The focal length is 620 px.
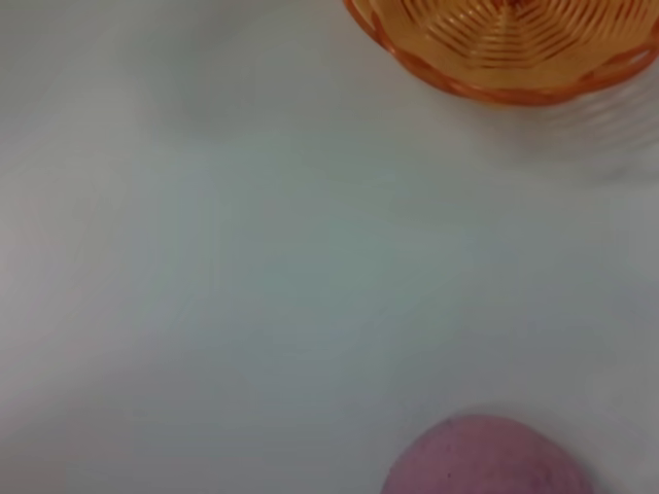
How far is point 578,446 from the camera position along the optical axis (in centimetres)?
20.3

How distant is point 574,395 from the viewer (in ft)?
0.678

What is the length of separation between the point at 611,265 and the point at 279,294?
11.6 centimetres

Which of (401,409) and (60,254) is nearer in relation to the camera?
(401,409)

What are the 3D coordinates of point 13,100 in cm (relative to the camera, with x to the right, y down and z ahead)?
(-13.7, -6.3, 26.8)

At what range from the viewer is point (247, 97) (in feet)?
0.817

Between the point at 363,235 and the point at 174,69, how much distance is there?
10.6 cm

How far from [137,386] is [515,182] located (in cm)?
15.7

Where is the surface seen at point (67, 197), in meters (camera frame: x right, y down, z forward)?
(-0.109, -0.021, 0.254)

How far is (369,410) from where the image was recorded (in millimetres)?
217

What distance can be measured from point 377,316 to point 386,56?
0.331 feet

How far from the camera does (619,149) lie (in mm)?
220

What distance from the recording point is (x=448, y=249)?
0.223 m

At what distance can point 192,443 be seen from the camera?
0.226 metres

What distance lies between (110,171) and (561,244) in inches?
6.89

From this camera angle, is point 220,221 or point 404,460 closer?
point 404,460

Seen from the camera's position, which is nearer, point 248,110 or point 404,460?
point 404,460

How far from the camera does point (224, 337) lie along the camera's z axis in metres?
0.231

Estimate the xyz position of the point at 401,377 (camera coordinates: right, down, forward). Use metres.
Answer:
(0.023, 0.045, 0.217)

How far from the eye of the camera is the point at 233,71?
25.2 centimetres

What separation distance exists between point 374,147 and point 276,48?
0.192 ft
